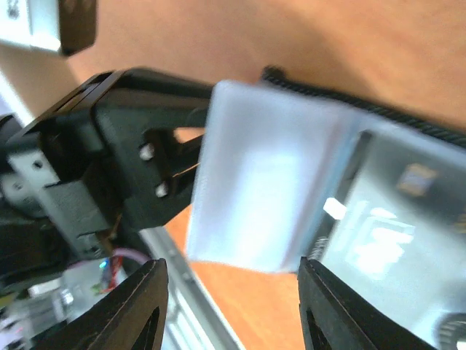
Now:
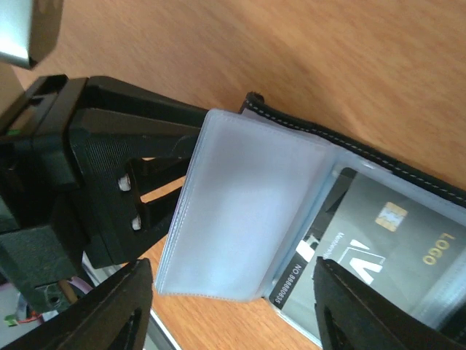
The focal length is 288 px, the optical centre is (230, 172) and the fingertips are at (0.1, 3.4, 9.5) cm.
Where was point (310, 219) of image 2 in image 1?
[332, 187]
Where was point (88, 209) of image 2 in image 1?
[118, 173]
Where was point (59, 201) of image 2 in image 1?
[92, 165]
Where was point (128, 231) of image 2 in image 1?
[154, 197]
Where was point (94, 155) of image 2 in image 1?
[117, 126]
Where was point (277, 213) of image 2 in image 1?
[295, 181]
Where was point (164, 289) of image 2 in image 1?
[194, 257]
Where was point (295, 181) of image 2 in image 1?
[310, 147]
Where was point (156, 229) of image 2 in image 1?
[180, 196]
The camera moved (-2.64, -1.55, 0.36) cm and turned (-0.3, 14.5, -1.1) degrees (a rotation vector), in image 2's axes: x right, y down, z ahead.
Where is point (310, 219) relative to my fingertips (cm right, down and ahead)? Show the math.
Same point in image 1: (332, 187)
Lens distortion: small
Without the rotation = (332, 187) rotated by (0.3, -14.5, 1.1) degrees = (255, 186)
Disparity in x = 255 − 310 = -55 px
Pixels from centre = 255 − 230 = 25 px
Depth = (focal length × move right − pixels from centre × move ahead) / disparity = (288 × (-2.64) − 25 × 0.36) / (-55) = (-760.32 − 9) / (-55) = -769.32 / (-55) = 14.0 cm
Right of the camera = (x − centre x) × depth / focal length = (310 − 230) × 14.0 / 288 = 3.9 cm
Down from the camera = (y − centre y) × depth / focal length = (219 − 172) × 14.0 / 288 = 2.3 cm
Offset = (right, down, depth) − fingertips = (3.9, 2.3, 14.0) − (0.1, 3.4, 9.5) = (3.8, -1.1, 4.5) cm
Between the fingers? no
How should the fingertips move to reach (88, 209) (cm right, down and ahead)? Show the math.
Same point in image 1: (118, 173)
Lens distortion: small
Without the rotation = (118, 173) rotated by (0.3, -14.5, 1.1) degrees = (23, 168)
Disparity in x = 23 − 88 = -65 px
Pixels from centre = 23 − 230 = -207 px
Depth = (focal length × move right − pixels from centre × move ahead) / disparity = (288 × (-2.64) − (-207) × 0.36) / (-65) = (-760.32 − (-74.52)) / (-65) = -685.8 / (-65) = 10.6 cm
Right of the camera = (x − centre x) × depth / focal length = (88 − 230) × 10.6 / 288 = -5.2 cm
Down from the camera = (y − centre y) × depth / focal length = (209 − 172) × 10.6 / 288 = 1.4 cm
Offset = (right, down, depth) − fingertips = (-5.2, 1.4, 10.6) − (0.1, 3.4, 9.5) = (-5.3, -2.0, 1.1) cm
Between the fingers? no
